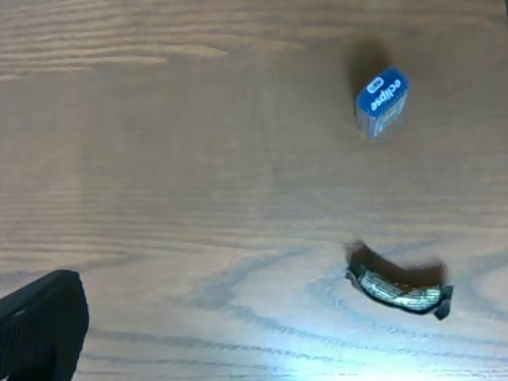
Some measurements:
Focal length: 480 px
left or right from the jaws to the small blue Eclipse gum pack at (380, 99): right
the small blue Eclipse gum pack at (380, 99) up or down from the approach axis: down
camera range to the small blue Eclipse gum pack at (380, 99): 33.9 centimetres
